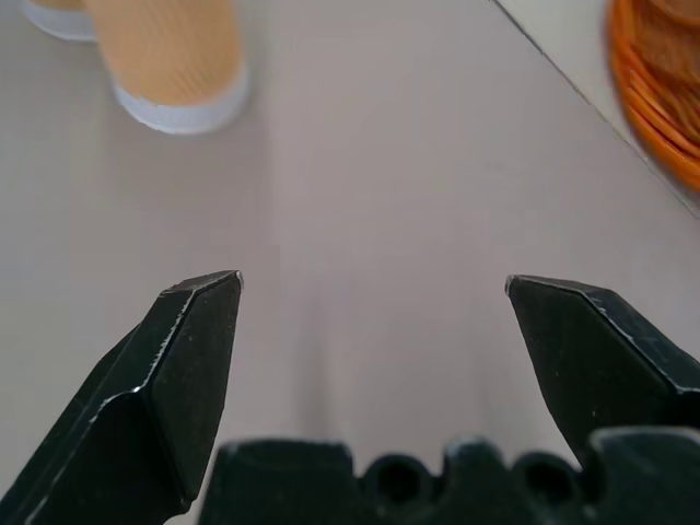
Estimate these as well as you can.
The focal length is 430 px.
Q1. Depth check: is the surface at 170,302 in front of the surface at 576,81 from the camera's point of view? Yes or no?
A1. Yes

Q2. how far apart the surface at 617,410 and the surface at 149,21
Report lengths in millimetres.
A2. 192 mm

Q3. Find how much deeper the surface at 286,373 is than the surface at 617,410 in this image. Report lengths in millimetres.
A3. 118 mm

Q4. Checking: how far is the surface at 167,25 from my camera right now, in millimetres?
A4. 170 mm

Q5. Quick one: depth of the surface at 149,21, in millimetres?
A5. 165 mm

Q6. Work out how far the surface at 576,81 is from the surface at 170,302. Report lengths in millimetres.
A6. 287 mm

